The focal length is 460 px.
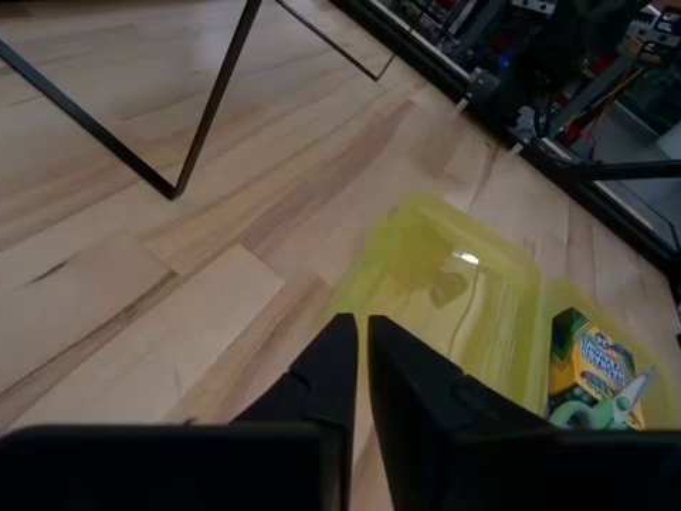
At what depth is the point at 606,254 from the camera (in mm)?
651

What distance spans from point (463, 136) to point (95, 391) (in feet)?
1.871

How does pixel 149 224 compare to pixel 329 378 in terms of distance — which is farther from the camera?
pixel 149 224

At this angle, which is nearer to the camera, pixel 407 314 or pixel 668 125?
pixel 407 314

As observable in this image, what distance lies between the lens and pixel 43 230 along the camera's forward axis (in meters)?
0.236

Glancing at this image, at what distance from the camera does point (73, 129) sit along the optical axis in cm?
28.9

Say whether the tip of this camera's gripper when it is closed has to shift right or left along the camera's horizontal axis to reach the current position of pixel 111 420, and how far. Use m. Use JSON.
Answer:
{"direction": "left", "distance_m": 0.107}

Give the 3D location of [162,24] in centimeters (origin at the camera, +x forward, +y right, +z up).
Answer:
(42.3, -16.7, 21.6)

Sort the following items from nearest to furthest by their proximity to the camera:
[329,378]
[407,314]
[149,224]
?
[329,378] < [149,224] < [407,314]

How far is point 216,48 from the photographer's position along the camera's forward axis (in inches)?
17.50

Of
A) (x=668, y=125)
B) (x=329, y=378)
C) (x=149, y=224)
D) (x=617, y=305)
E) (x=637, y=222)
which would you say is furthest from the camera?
(x=668, y=125)

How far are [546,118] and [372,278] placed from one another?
53.5cm

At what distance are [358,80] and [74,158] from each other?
393 millimetres

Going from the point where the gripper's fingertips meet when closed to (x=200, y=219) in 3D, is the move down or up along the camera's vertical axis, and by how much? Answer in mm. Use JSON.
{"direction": "up", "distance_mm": 44}

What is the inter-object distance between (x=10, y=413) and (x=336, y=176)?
302mm

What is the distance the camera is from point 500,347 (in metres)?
0.365

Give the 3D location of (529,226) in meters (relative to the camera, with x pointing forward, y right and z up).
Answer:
(0.574, 0.232, 0.036)

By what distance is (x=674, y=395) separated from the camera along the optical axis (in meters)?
0.486

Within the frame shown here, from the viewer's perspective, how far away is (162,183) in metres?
0.300

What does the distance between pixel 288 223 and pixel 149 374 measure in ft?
0.516

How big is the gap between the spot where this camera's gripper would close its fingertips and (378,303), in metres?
0.223

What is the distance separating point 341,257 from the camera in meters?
0.349

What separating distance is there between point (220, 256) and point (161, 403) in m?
0.103

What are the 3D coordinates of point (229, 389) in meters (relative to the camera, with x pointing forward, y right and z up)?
(0.235, -0.058, -0.070)

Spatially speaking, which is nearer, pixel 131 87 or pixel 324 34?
pixel 131 87

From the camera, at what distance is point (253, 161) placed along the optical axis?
0.366m

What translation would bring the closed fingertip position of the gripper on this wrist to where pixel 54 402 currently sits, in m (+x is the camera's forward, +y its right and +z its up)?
(0.080, -0.128, -0.043)
